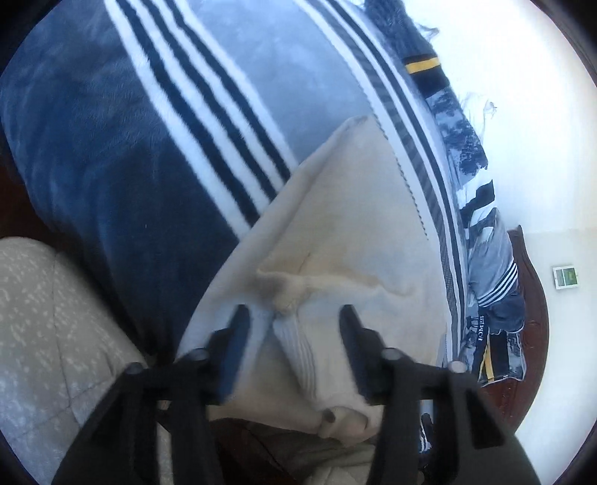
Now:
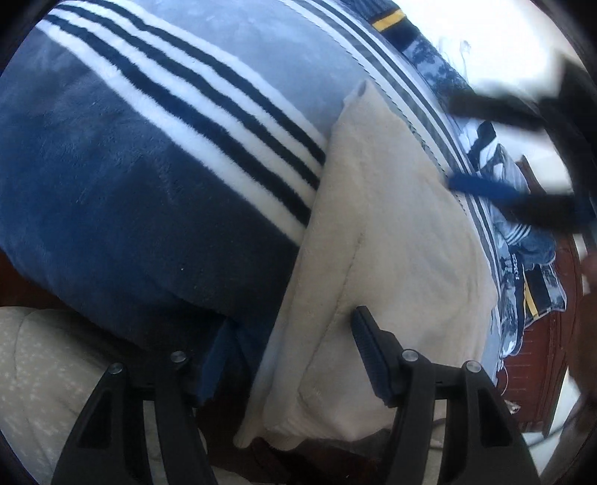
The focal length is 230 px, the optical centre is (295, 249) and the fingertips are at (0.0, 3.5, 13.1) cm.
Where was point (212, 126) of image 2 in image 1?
[203, 130]
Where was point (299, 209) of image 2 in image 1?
[249, 212]
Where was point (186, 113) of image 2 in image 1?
[187, 114]
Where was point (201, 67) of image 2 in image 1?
[212, 77]
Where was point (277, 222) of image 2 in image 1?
[228, 218]
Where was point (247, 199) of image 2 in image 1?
[211, 194]
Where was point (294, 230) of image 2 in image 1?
[240, 228]
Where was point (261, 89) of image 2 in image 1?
[254, 107]
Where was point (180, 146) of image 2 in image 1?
[174, 140]
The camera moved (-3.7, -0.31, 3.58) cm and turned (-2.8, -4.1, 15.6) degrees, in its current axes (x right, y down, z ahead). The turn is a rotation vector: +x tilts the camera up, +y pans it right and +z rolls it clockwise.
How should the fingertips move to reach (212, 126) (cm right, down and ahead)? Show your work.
Same point in image 1: (203, 130)
Lens distortion: too large to triangulate
Depth by eye: about 13.2 cm
Right of the camera: about -5.6 cm
Down from the camera: about -8.3 cm
Offset = (right, down, depth) - fingertips = (-5.6, -8.3, 13.2) - (0.0, 3.5, 13.1) = (-5.6, -11.8, 0.1) cm
Between the fingers? no
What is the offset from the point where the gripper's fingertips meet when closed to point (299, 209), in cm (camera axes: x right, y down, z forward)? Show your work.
Same point in image 1: (249, 212)
Lens distortion: small
Without the rotation = (249, 212) rotated by (2.8, 4.1, -15.6) degrees = (256, 213)
Parallax in x = 256 - 299 = -43 px
Pixels from centre = 256 - 295 = -39 px
Depth = (focal length * move right - pixels from centre * move ahead) / parallax = (230 * (-3.7) - (-39) * 3.58) / (-43) = (-851 - (-139.62)) / (-43) = -711.38 / (-43) = 16.5 cm
Right of the camera = (x - centre x) * depth / focal length = (299 - 295) * 16.5 / 230 = 0.3 cm
Down from the camera = (y - centre y) * depth / focal length = (209 - 249) * 16.5 / 230 = -2.9 cm
Offset = (right, down, depth) - fingertips = (0.3, -2.9, 16.5) - (0.0, 3.5, 13.1) = (0.3, -6.4, 3.4) cm
Between the fingers? no
